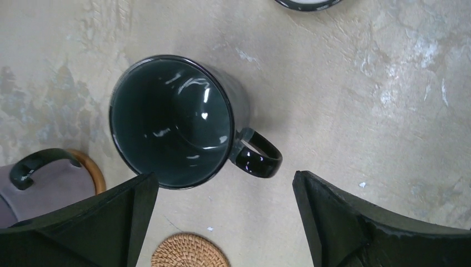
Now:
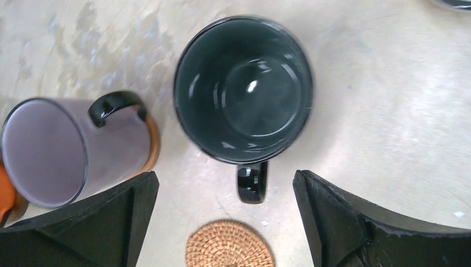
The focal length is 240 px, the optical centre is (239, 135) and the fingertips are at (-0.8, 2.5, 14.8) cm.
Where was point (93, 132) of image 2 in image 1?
[20, 194]
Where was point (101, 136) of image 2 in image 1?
[31, 195]
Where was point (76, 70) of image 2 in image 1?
[13, 131]
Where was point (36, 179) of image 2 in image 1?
out of view
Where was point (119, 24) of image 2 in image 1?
[38, 81]
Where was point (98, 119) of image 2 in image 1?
[20, 182]
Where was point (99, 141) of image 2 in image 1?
[29, 200]
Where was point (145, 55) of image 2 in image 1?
[69, 104]
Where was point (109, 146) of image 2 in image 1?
[42, 200]
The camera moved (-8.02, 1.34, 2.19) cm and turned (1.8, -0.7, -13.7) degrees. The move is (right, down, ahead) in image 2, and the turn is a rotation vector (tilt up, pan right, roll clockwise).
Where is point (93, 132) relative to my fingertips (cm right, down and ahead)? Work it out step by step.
Match in image 1: (20, 194)
Lens distortion: small
Without the rotation = (20, 194) rotated by (-1.8, 0.7, 13.7) degrees = (16, 148)
Parallax in x = 16 - 93 = -77 px
Pixels from centre = 16 - 239 = -223 px
Depth = (focal length · move right - pixels from centre · move ahead) / parallax = (240 · (-8.02) - (-223) · 2.19) / (-77) = (-1924.8 - (-488.37)) / (-77) = -1436.43 / (-77) = 18.7 cm
Right of the camera ≈ -11.6 cm
Down from the camera ≈ -0.3 cm
From the fingertips = (right, down, depth) - fingertips = (-11.6, -0.3, 18.7) - (-0.8, 2.5, 14.8) = (-10.8, -2.8, 3.9) cm
Between the fingers? no
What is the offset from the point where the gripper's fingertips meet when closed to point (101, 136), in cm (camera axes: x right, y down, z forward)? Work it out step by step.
Match in image 1: (31, 195)
Lens distortion: small
Without the rotation = (31, 195) rotated by (-1.8, 0.7, 13.7) degrees = (26, 152)
Parallax in x = 26 - 101 = -75 px
Pixels from centre = 26 - 239 = -213 px
Depth = (focal length · move right - pixels from centre · move ahead) / parallax = (240 · (-8.02) - (-213) · 2.19) / (-75) = (-1924.8 - (-466.47)) / (-75) = -1458.33 / (-75) = 19.4 cm
Right of the camera = (x - centre x) · depth / focal length = (101 - 239) · 19.4 / 240 = -11.2 cm
Down from the camera = (y - centre y) · depth / focal length = (136 - 135) · 19.4 / 240 = 0.1 cm
From the fingertips = (right, down, depth) - fingertips = (-11.2, 0.1, 19.4) - (-0.8, 2.5, 14.8) = (-10.4, -2.4, 4.6) cm
Between the fingers? no
